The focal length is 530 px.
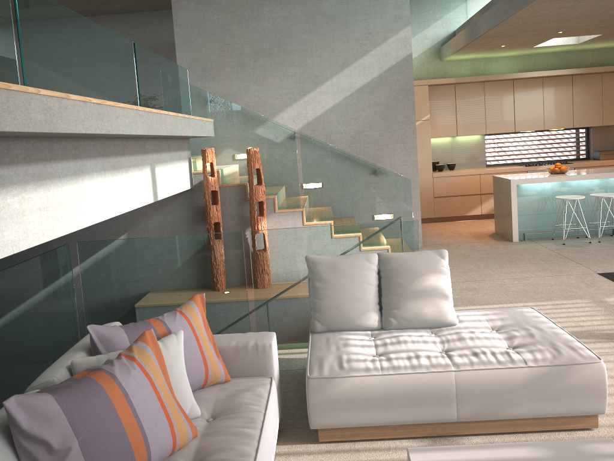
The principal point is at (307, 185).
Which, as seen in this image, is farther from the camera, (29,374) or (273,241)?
(273,241)

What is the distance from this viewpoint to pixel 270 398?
2.66 m

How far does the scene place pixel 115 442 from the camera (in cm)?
191

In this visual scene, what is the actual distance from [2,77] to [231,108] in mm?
3800

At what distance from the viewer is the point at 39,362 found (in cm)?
366

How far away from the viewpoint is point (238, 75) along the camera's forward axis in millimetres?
7482

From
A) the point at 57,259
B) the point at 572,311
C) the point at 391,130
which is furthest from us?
the point at 391,130

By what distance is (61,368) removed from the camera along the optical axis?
7.36 feet

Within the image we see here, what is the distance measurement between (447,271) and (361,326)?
0.67m

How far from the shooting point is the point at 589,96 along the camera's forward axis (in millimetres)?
9564

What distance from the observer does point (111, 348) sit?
244 centimetres

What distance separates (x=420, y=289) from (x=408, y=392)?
77 cm

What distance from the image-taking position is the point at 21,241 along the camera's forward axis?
8.77 ft

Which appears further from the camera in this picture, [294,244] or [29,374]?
[294,244]

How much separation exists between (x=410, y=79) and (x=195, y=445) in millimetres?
6077

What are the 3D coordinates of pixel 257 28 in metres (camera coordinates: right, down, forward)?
(-0.69, -2.20, 7.42)

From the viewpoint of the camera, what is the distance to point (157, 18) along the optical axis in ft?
33.0

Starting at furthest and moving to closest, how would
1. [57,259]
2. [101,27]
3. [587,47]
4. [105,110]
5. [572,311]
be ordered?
[587,47] → [572,311] → [57,259] → [101,27] → [105,110]

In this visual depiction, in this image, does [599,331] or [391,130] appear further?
[391,130]

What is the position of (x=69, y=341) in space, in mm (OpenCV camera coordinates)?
(-1833, 1201, 4086)

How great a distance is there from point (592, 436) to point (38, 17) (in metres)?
3.67

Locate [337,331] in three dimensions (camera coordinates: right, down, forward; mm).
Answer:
(199, 952, 3482)

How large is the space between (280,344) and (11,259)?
3971mm
